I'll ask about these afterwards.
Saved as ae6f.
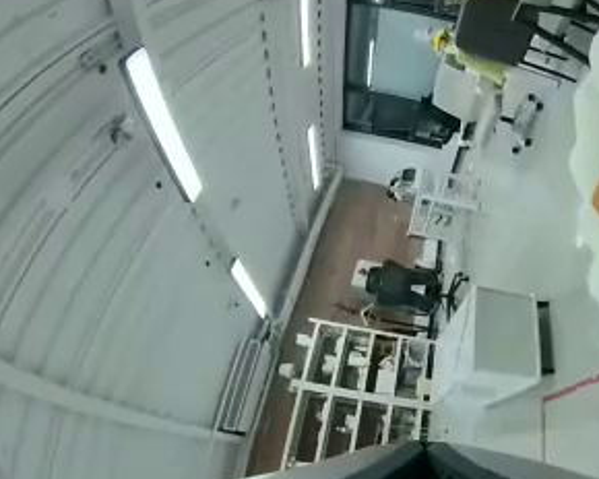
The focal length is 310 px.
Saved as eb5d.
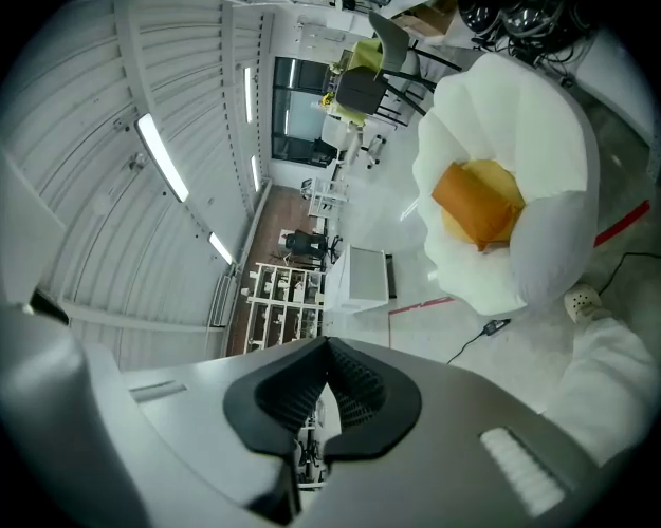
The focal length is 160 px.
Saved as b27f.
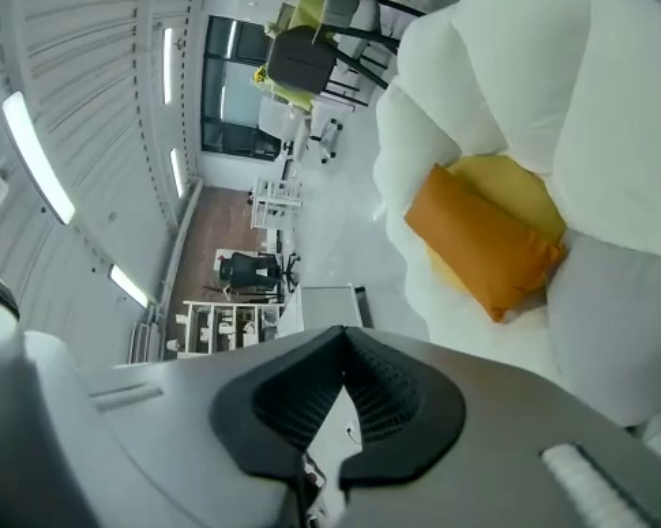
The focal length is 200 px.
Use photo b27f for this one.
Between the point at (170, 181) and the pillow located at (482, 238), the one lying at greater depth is the point at (170, 181).
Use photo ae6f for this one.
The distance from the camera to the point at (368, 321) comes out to 16.0 feet.
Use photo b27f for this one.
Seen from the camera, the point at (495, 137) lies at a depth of 1.0 feet.
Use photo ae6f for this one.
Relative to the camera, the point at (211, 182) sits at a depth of 11.5 feet.
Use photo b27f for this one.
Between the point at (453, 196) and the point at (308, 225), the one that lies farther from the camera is the point at (308, 225).
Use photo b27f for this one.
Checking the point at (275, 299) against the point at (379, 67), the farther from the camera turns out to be the point at (275, 299).
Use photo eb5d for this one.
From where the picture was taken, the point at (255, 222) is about 16.2 feet away.
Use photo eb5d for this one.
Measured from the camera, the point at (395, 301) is 4.3 feet away.
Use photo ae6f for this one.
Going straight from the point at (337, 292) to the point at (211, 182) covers 9.5 feet.
